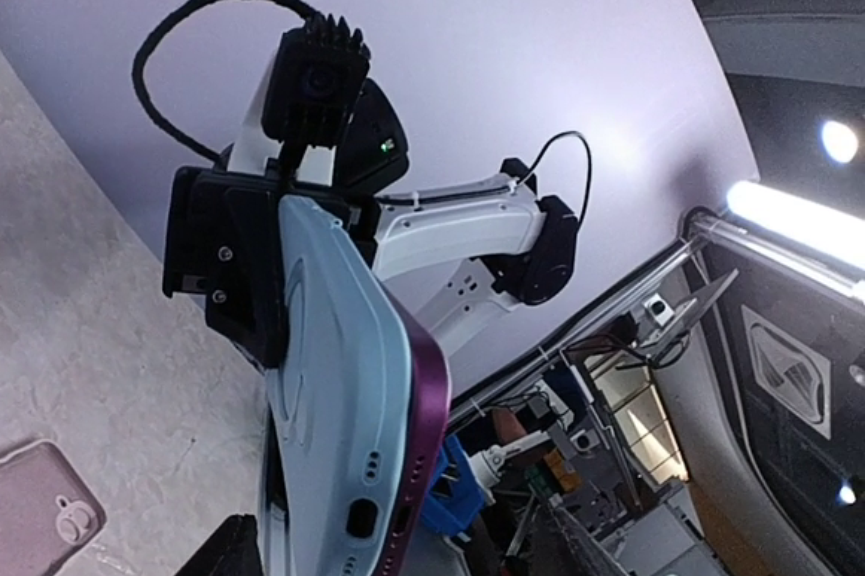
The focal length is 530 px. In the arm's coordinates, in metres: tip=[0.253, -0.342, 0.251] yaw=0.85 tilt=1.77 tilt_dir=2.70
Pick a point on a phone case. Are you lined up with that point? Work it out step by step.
Phone case: pixel (3, 530)
Going straight down, the gripper lands at: (380, 547)
Offset right in the picture ~ -0.049 m
Offset up in the picture ~ 0.113 m
Picture right, in the arm's axes = (cos(yaw), sin(yaw)) = (cos(0.85), sin(0.85)) = (0.660, 0.751)
Picture up, in the arm's axes = (-sin(yaw), cos(yaw)) = (-0.751, 0.660)
Move = offset right * picture right + offset up * picture up = -0.049 * (0.660, 0.751) + 0.113 * (-0.751, 0.660) = (-0.117, 0.038) m
New position = tip + move = (0.253, -0.342) + (-0.117, 0.038) = (0.136, -0.304) m
Distance to move = sqrt((-0.117)**2 + 0.038**2) = 0.123 m
Lined up (within 0.02 m)? 0.123 >= 0.02, so no
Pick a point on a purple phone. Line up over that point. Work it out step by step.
Purple phone: pixel (429, 366)
Going straight down, the gripper lands at: (380, 547)
Offset right in the picture ~ -0.023 m (as if seen from straight overhead; perspective puts the point's pixel right of the landing spot)
Offset up in the picture ~ 0.006 m
Picture right, in the arm's axes = (cos(yaw), sin(yaw)) = (cos(0.85), sin(0.85)) = (0.660, 0.751)
Picture up, in the arm's axes = (-sin(yaw), cos(yaw)) = (-0.751, 0.660)
Move = offset right * picture right + offset up * picture up = -0.023 * (0.660, 0.751) + 0.006 * (-0.751, 0.660) = (-0.020, -0.013) m
New position = tip + move = (0.253, -0.342) + (-0.020, -0.013) = (0.233, -0.355) m
Distance to move = sqrt((-0.020)**2 + (-0.013)**2) = 0.024 m
Lined up before moving (within 0.02 m)? 0.024 >= 0.02, so no
